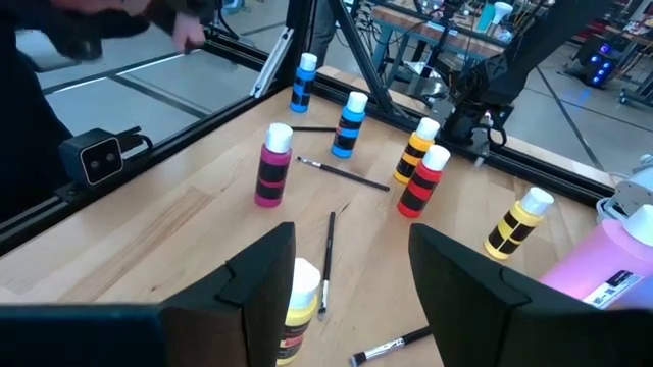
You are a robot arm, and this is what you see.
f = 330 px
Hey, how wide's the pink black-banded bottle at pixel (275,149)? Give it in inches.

~1.3 inches

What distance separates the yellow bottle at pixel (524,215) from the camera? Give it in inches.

~15.0 inches

